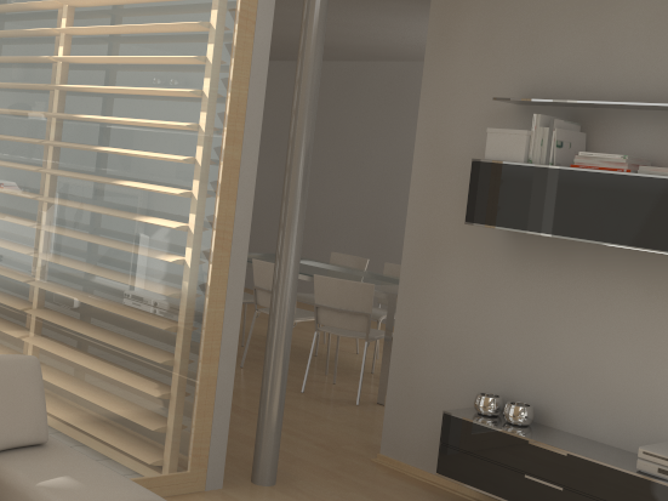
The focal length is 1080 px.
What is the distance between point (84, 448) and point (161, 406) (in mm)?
401

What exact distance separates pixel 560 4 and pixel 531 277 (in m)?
1.30

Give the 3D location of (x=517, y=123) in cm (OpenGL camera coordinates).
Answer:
(89, 62, -525)

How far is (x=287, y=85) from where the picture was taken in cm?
1233

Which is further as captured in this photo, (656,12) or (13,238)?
(656,12)

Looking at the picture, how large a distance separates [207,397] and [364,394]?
8.94 feet

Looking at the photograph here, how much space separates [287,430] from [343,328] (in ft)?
3.71

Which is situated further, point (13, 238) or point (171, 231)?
point (171, 231)

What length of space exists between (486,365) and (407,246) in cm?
79

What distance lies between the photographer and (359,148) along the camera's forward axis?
1145cm

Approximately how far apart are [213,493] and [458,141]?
212 centimetres

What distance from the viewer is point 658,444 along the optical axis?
14.9ft

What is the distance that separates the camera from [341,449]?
6.03m

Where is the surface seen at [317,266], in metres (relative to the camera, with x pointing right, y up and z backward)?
(-0.14, -0.12, -8.54)

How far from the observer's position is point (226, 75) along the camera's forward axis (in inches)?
188

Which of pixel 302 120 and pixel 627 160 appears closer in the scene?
pixel 627 160

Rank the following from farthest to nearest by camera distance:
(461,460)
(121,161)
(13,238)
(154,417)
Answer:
(461,460) > (154,417) > (121,161) > (13,238)

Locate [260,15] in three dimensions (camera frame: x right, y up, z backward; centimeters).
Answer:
(-34, 107, -485)

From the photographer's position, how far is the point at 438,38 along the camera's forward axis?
5.63 meters

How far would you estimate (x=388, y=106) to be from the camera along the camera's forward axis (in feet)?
36.6

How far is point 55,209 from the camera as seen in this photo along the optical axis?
428 cm

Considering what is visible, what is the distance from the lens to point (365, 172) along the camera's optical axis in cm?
1137

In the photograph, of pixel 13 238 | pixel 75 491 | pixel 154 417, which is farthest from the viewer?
pixel 154 417
